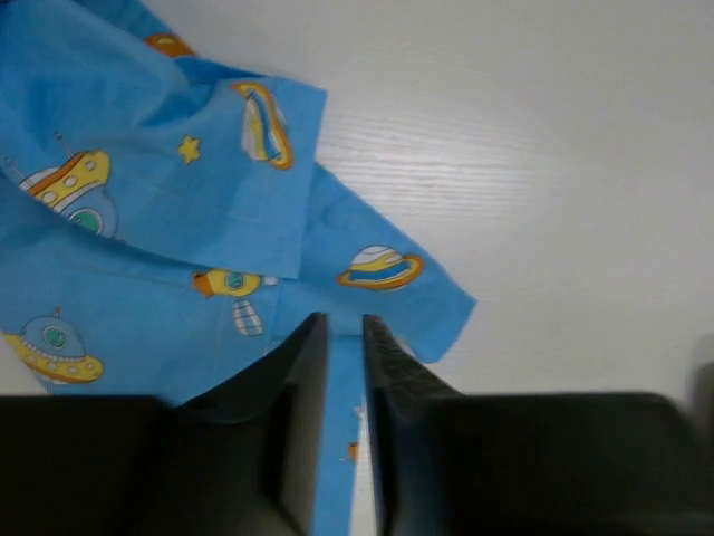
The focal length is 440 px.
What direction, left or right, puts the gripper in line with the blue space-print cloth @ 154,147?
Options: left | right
left

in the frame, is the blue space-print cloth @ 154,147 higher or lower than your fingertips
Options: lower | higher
higher

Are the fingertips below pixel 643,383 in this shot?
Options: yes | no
no

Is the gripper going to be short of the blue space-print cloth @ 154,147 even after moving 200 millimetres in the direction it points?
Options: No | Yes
No

